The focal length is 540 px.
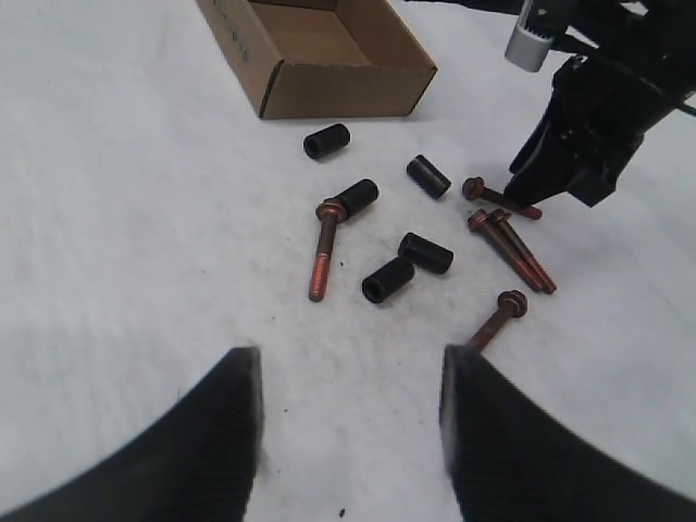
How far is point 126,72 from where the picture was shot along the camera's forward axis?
1.169 feet

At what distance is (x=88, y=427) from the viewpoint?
218 mm

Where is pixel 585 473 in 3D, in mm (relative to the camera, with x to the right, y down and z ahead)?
(31, 31, 71)

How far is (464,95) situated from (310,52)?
0.157 meters

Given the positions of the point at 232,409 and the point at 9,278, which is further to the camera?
the point at 9,278

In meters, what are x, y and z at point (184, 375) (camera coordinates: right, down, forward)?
(-0.075, 0.063, 0.246)

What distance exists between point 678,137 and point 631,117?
424 mm

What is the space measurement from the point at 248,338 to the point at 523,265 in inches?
8.23

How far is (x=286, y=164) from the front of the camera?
1.184ft

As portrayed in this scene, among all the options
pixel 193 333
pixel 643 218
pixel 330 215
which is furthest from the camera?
pixel 643 218

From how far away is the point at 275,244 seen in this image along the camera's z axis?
314mm

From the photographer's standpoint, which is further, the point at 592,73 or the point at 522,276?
the point at 522,276

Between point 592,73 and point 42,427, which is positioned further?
point 592,73

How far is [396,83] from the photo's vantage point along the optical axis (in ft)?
1.368

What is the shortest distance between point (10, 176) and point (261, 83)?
16.3 cm

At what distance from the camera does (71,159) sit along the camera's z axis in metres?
0.296

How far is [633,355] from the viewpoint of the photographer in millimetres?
376

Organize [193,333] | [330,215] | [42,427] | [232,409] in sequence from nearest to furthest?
[232,409]
[42,427]
[193,333]
[330,215]

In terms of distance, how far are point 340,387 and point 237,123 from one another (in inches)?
7.66

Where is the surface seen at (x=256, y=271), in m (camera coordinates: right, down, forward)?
(-0.051, 0.019, 0.297)

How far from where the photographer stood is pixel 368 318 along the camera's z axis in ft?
1.008

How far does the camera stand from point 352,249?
1.102 ft

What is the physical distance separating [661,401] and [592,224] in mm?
157
